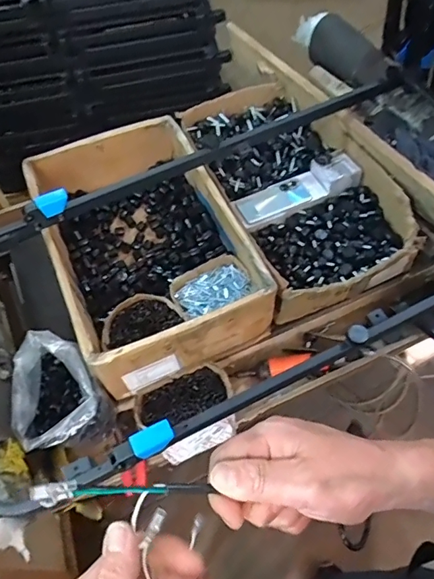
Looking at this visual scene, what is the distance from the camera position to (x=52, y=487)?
0.973 ft

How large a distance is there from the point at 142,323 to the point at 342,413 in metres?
0.85

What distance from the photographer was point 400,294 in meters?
1.08

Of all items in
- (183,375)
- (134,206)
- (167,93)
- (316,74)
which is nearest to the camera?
(183,375)

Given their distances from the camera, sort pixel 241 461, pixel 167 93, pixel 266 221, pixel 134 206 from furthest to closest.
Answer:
pixel 167 93
pixel 134 206
pixel 266 221
pixel 241 461

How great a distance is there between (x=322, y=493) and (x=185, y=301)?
637 millimetres

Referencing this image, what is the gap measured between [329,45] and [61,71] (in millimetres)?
898

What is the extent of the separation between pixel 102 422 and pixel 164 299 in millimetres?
254

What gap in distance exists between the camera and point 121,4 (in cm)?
153.6

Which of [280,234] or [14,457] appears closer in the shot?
[14,457]

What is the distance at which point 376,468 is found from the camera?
1.055 ft

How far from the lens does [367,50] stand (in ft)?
3.81

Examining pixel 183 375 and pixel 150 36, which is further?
pixel 150 36

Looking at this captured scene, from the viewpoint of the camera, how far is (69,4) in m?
1.49

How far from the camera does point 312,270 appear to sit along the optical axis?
0.95 m

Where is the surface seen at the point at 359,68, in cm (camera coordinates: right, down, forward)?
(35.2, -54.8, 114.3)

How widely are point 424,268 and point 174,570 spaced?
2.979 ft

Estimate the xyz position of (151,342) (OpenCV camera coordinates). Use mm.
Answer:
(-107, 87, 753)

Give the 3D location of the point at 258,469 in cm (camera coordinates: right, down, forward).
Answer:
(2.9, 12.5, 32.2)

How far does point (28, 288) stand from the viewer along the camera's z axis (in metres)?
1.09

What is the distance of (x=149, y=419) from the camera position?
0.83 metres

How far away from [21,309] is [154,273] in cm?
34.4

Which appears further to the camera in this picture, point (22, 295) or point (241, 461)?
point (22, 295)
